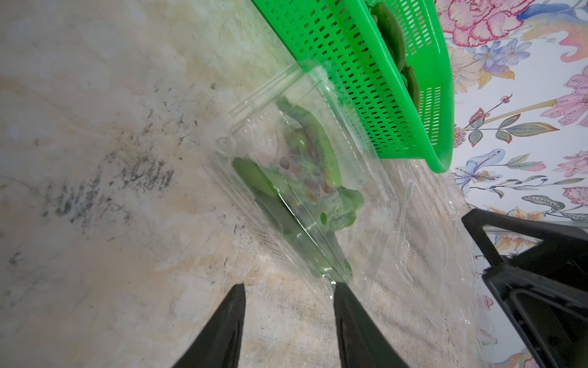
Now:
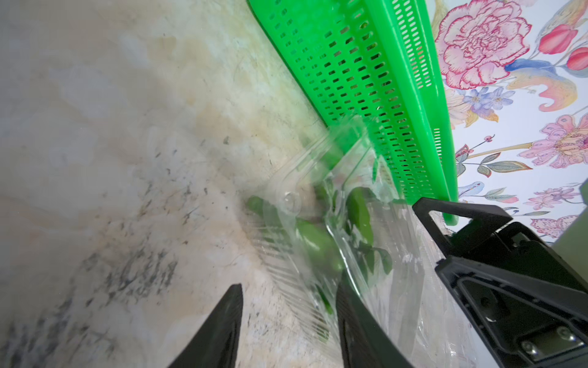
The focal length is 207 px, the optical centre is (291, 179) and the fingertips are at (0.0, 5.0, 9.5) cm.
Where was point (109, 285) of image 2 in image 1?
[124, 175]
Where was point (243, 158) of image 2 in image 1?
[229, 101]
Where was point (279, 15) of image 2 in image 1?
out of view
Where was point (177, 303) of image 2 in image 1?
[175, 200]
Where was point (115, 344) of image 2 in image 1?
[130, 216]
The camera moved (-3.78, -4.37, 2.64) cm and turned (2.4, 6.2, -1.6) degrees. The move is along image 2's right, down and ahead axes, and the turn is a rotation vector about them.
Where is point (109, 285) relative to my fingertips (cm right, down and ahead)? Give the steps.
In image 1: (124, 175)
Lens distortion: small
Without the rotation = (124, 175) rotated by (-2.4, -6.2, 1.6) degrees = (83, 178)
Shift in y = 178 - 285 = -107 px
Pixels from centre = 178 - 179 = -1 px
Depth = (focal length * move down - pixels from centre * move ahead) / shift = (207 * (-4.37) - (-1) * 2.64) / (-107) = (-904.59 - (-2.64)) / (-107) = -901.95 / (-107) = 8.4 cm
Right of the camera ≈ -7.5 cm
Down from the camera ≈ 4.1 cm
From the fingertips = (right, down, depth) - fingertips = (-7.5, 4.1, 8.4) - (0.0, 5.0, 9.5) = (-7.5, -0.9, -1.1) cm
Between the fingers? no
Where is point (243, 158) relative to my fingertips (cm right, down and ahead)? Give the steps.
In image 1: (229, 101)
Lens distortion: small, but non-square pixels can throw off triangulation
Estimated depth ≈ 15.2 cm
Right of the camera = (x - centre x) * depth / focal length = (243 - 291) * 15.2 / 207 = -3.5 cm
Down from the camera = (y - centre y) * depth / focal length = (158 - 179) * 15.2 / 207 = -1.5 cm
From the fingertips = (right, down, depth) - fingertips = (-3.5, -1.5, 15.2) - (0.0, 5.0, 9.5) = (-3.5, -6.5, 5.7) cm
Between the fingers? no
